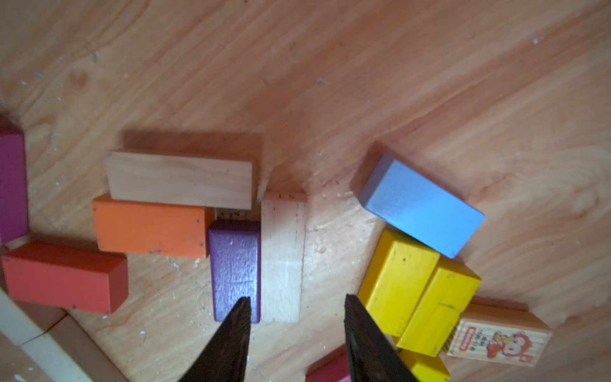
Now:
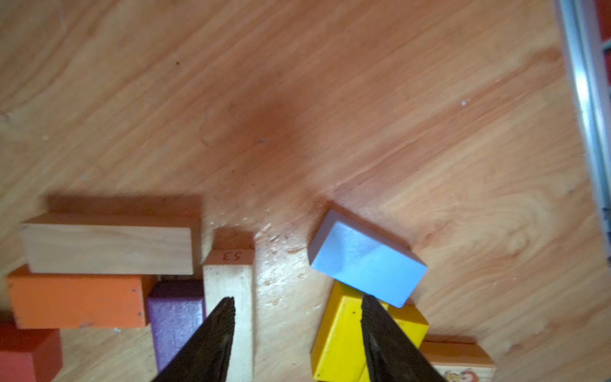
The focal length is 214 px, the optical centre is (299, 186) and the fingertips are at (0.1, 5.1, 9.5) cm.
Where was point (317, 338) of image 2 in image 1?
[362, 287]
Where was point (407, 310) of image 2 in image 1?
[458, 265]
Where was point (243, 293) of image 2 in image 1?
[297, 231]
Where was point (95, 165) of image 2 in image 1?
[166, 103]
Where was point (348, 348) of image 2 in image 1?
[395, 296]
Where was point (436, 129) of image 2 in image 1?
[502, 71]
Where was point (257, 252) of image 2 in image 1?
[309, 196]
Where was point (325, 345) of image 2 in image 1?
[373, 291]
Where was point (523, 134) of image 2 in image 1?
[601, 77]
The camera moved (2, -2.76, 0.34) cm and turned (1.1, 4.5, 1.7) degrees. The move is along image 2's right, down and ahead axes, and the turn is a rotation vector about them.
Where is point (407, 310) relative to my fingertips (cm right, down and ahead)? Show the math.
In image 1: (458, 265)
Lens distortion: small
Corrected for the turn = (458, 265) rotated by (-1.1, -4.5, -1.7) degrees = (436, 261)
Shift in y = 261 - 310 = -49 px
Pixels from centre = 261 - 186 = 75 px
Depth = (focal length * move down - pixels from centre * move ahead) / shift = (214 * (-2.76) - 75 * 0.34) / (-49) = (-590.64 - 25.5) / (-49) = -616.14 / (-49) = 12.6 cm
Right of the camera ≈ 6.4 cm
Down from the camera ≈ 6.8 cm
From the fingertips = (right, down, depth) - fingertips = (6.4, 6.8, 12.6) - (0.1, 5.1, 9.5) = (6.3, 1.7, 3.1) cm
Is that point where the fingertips would close? no
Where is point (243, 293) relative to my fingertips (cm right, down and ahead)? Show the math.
In image 1: (297, 231)
Lens distortion: small
Corrected for the turn = (297, 231) rotated by (-1.1, -4.5, -1.7) degrees = (282, 236)
Shift in y = 236 - 293 = -57 px
Pixels from centre = 236 - 186 = 50 px
Depth = (focal length * move down - pixels from centre * move ahead) / shift = (214 * (-2.76) - 50 * 0.34) / (-57) = (-590.64 - 17) / (-57) = -607.64 / (-57) = 10.7 cm
Right of the camera ≈ -2.8 cm
Down from the camera ≈ 5.0 cm
From the fingertips = (right, down, depth) - fingertips = (-2.8, 5.0, 10.7) - (0.1, 5.1, 9.5) = (-2.9, -0.1, 1.2) cm
Is that point where the fingertips would close? maybe
